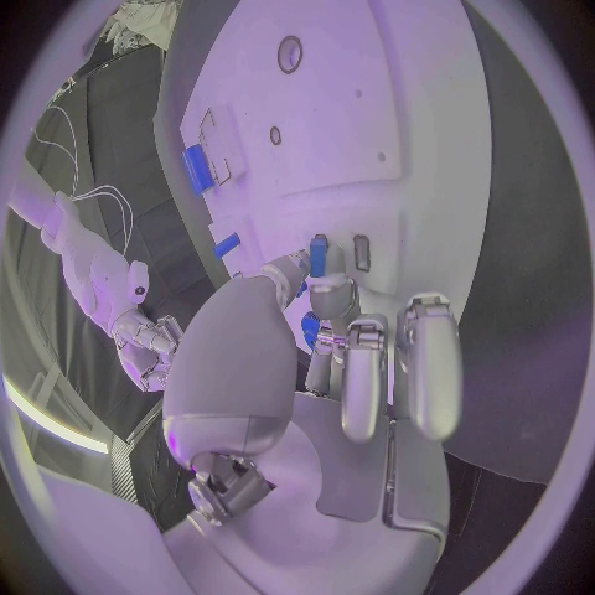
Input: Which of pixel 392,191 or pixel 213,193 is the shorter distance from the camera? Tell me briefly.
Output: Pixel 392,191 is in front.
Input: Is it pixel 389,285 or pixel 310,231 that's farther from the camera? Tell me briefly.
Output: It's pixel 310,231.
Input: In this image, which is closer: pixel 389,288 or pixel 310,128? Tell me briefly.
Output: Pixel 310,128 is the nearer one.
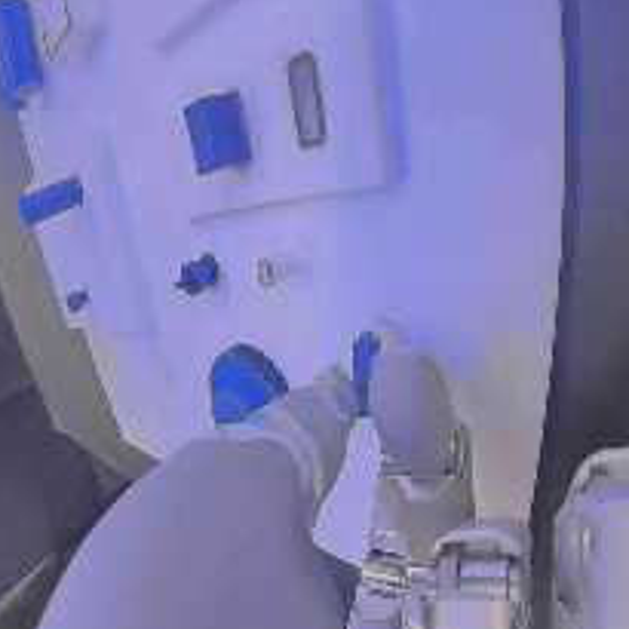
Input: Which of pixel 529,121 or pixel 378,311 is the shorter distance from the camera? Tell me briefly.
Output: Pixel 529,121 is in front.
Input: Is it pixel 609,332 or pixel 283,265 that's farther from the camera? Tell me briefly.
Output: It's pixel 283,265.
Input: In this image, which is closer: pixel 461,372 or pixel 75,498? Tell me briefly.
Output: Pixel 461,372 is the nearer one.
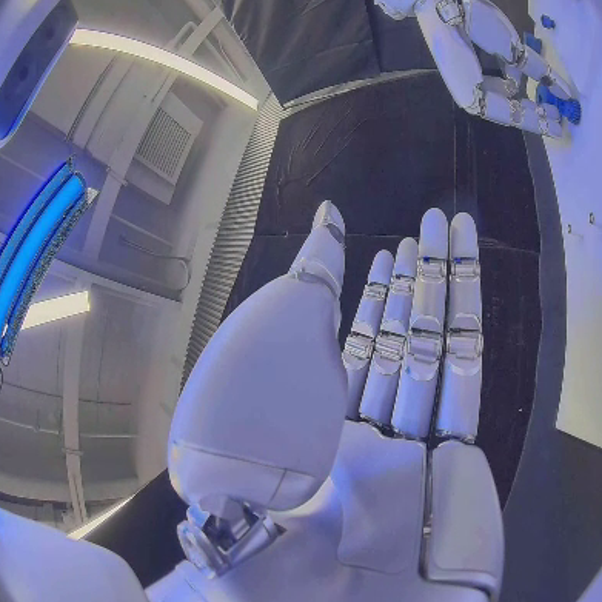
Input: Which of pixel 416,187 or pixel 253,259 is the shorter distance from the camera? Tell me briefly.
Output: Pixel 416,187 is in front.
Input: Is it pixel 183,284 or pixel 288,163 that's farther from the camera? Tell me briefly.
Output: It's pixel 183,284.
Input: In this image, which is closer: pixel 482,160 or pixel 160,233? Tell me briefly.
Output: Pixel 482,160 is the nearer one.
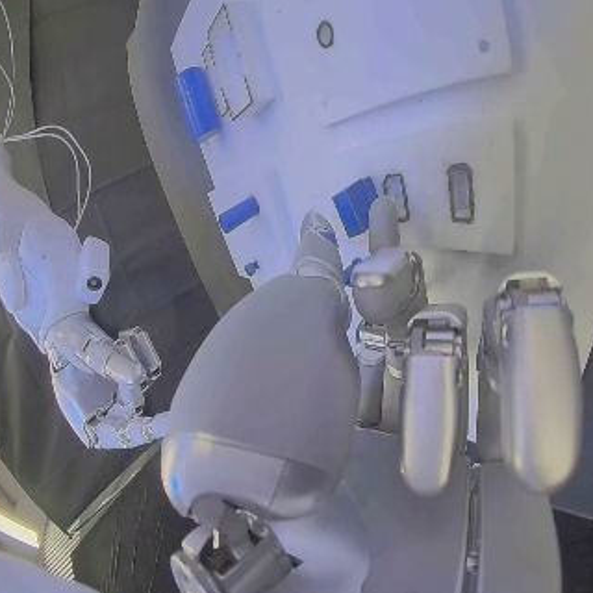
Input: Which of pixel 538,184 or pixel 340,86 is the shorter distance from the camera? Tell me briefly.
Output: Pixel 538,184 is in front.
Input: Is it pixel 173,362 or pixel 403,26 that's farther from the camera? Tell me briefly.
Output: It's pixel 173,362.
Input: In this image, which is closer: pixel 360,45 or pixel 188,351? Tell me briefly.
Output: Pixel 360,45 is the nearer one.
